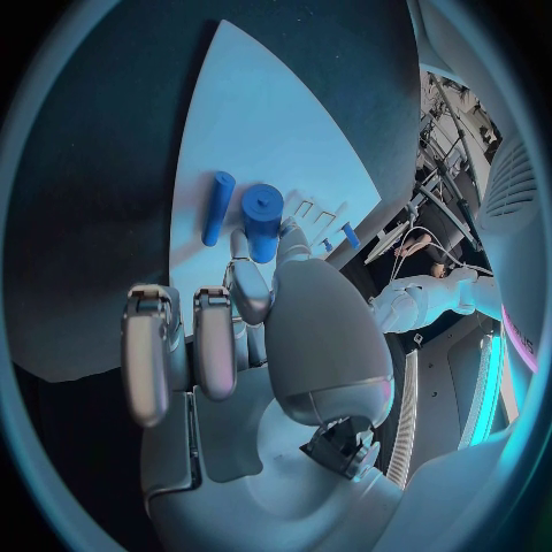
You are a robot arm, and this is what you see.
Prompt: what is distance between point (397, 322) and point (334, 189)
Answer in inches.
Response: 11.8

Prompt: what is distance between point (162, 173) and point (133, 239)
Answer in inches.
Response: 2.0

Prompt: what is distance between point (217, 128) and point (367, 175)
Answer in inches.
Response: 8.5

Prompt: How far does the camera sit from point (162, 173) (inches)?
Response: 2.9

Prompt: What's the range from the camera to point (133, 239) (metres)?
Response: 0.090

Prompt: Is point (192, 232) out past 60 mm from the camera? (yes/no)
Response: yes

